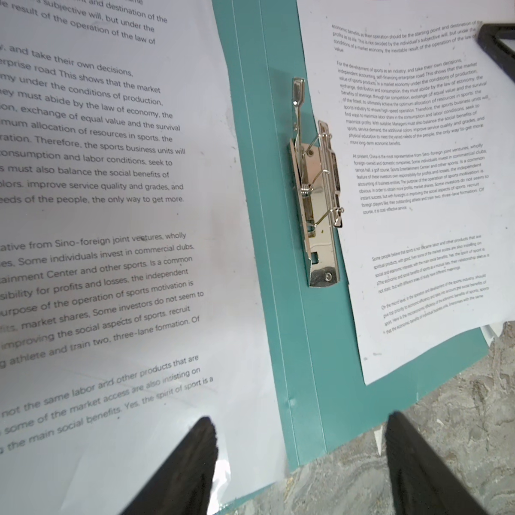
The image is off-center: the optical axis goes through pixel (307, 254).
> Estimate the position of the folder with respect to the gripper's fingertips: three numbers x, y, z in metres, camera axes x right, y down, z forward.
(0.023, 0.044, 0.111)
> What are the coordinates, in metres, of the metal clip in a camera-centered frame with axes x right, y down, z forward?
(0.008, -0.069, 0.203)
